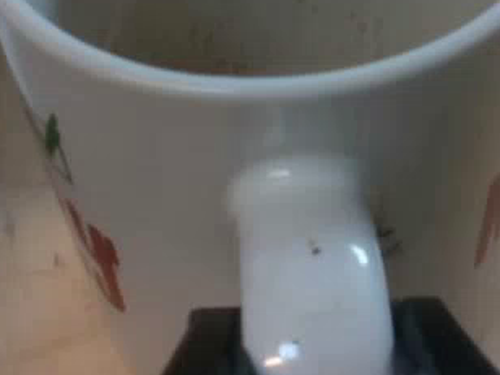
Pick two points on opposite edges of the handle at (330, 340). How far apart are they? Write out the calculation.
True size ~ 1.5 cm
Opposite edges: (245, 349), (392, 335)
Apparent size = sqrt((392 - 245)**2 + (349 - 335)**2) = 148 px
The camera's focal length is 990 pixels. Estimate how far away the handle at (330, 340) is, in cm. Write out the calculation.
Depth = focal length * true size / apparent size = 990 * 1.5 / 148 = 10.0 cm
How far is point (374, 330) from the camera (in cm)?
9.9
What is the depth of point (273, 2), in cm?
18.8
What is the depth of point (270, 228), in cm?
11.1
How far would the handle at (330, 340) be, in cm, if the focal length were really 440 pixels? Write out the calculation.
Depth = focal length * true size / apparent size = 440 * 1.5 / 148 = 4.5 cm
